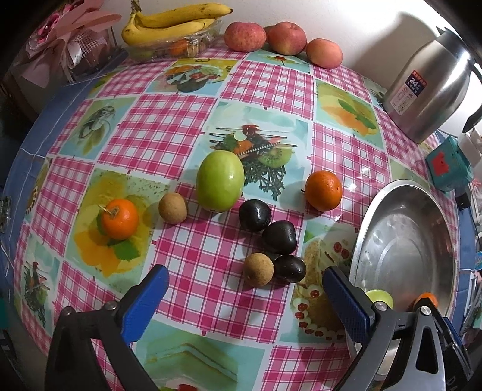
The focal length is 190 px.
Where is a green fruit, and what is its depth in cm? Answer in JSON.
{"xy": [220, 181], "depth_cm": 13.3}
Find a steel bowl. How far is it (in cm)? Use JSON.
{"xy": [394, 269], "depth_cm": 15.3}
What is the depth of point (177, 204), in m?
0.139
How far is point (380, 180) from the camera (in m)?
0.184
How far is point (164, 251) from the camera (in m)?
0.148
